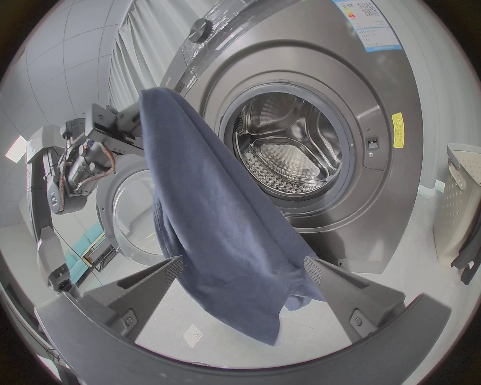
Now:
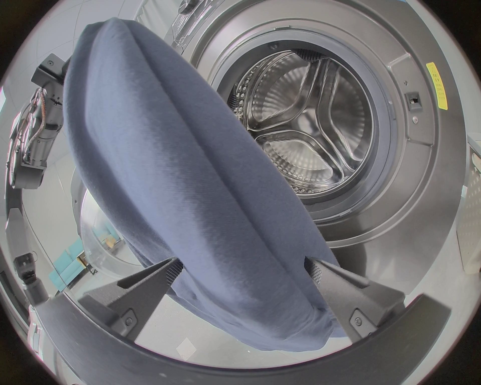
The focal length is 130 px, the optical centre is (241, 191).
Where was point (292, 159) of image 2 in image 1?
[285, 159]
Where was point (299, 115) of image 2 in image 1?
[292, 125]
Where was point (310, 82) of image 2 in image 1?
hidden
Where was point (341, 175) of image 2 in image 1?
[326, 174]
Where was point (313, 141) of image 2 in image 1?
[303, 146]
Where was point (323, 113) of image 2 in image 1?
[311, 124]
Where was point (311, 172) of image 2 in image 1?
[301, 170]
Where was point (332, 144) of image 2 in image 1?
[319, 149]
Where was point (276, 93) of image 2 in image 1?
[272, 103]
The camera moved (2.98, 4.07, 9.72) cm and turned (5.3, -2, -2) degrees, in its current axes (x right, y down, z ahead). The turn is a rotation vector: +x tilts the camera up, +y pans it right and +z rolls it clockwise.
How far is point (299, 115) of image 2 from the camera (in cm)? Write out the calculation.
In image 1: (292, 125)
Lens distortion: too large to triangulate
Estimated depth ≈ 37.3 cm
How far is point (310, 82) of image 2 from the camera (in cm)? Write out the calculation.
In image 1: hidden, so can't triangulate
Estimated depth ≈ 29.6 cm
